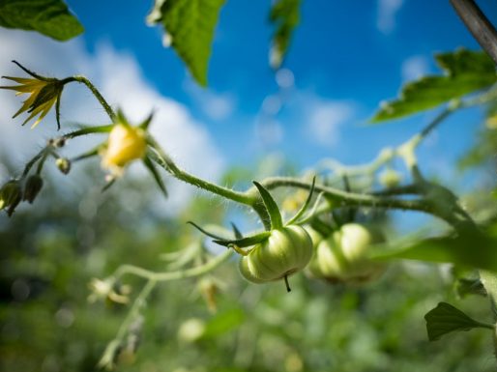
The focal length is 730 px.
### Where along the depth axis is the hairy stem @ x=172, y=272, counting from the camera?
Roughly 33.7 centimeters.

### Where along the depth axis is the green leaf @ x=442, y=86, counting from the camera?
Roughly 32.6 centimeters.

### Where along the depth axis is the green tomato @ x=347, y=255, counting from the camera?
Roughly 28.5 centimeters.

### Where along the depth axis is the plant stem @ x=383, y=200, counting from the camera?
Roughly 26.5 centimeters.

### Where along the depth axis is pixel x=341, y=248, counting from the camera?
Roughly 28.8 centimeters.

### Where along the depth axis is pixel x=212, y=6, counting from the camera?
Roughly 28.7 centimeters.

